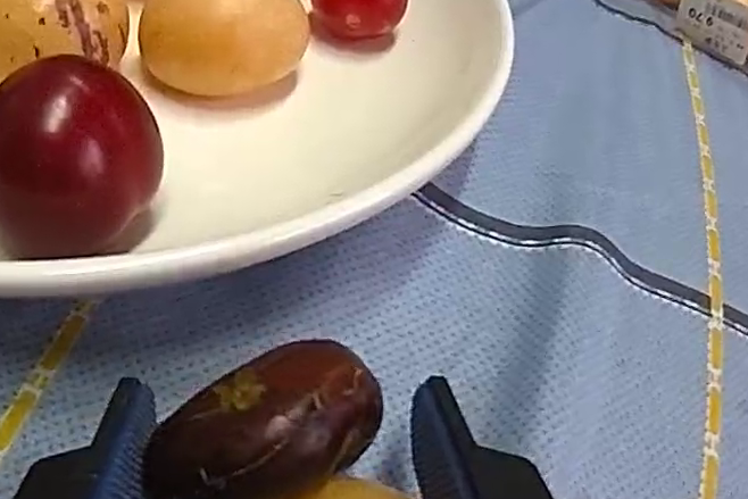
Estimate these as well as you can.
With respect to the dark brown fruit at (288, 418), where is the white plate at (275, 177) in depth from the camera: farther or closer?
Farther.
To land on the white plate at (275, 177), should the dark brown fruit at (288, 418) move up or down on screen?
Up.
